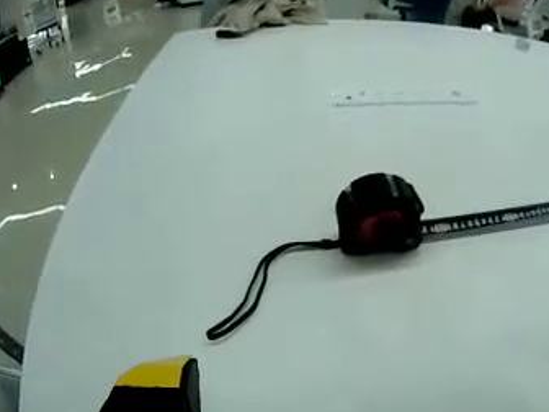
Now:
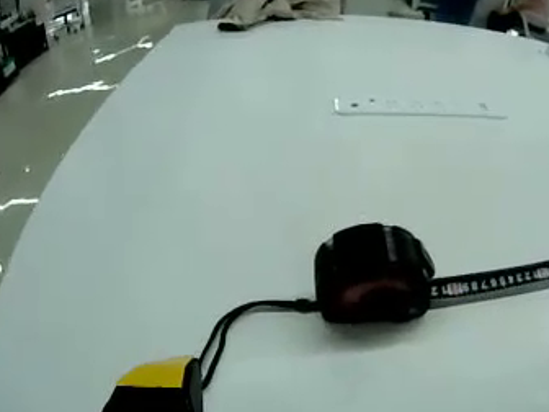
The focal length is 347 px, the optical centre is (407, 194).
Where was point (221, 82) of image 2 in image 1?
[229, 83]
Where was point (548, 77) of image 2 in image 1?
[521, 67]
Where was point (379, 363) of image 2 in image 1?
[388, 283]
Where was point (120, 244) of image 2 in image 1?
[162, 214]
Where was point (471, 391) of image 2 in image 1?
[460, 302]
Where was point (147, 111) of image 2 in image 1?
[166, 110]
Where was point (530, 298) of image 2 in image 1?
[501, 236]
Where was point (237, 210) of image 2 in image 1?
[263, 181]
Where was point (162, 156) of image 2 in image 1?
[188, 144]
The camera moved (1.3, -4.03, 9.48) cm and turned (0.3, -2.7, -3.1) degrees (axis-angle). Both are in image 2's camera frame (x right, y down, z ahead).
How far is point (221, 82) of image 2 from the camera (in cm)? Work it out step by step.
In image 1: (229, 83)
Lens distortion: too large to triangulate
Depth by eye ≈ 52.5 cm
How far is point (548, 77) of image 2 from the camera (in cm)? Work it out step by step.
In image 1: (521, 67)
Lens distortion: too large to triangulate
Depth by eye ≈ 83.0 cm
